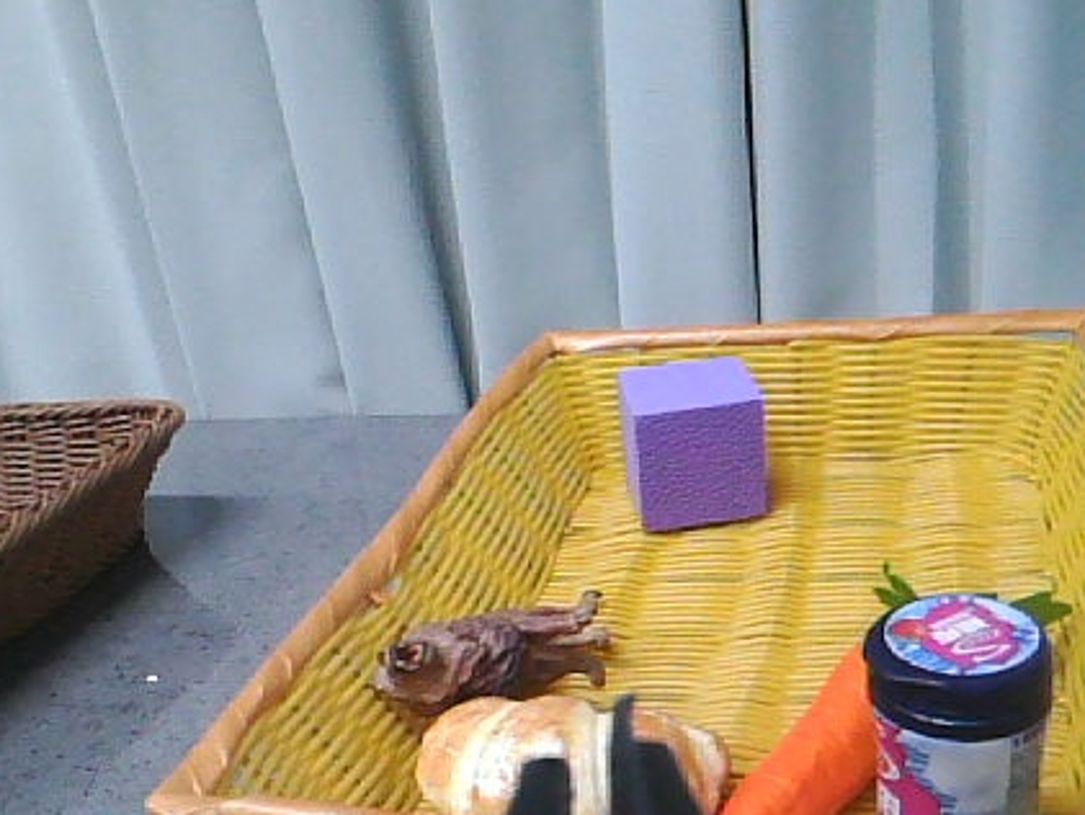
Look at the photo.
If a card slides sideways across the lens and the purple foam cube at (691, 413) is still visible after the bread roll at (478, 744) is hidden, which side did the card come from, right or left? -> left
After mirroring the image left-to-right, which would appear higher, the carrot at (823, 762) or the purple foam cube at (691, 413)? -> the purple foam cube
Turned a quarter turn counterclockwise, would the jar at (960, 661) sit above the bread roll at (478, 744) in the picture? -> yes
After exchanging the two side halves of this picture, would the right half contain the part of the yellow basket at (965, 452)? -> no
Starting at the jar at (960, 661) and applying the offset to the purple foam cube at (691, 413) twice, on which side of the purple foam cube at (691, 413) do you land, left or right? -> left
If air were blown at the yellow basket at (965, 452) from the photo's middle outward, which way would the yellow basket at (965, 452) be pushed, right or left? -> right
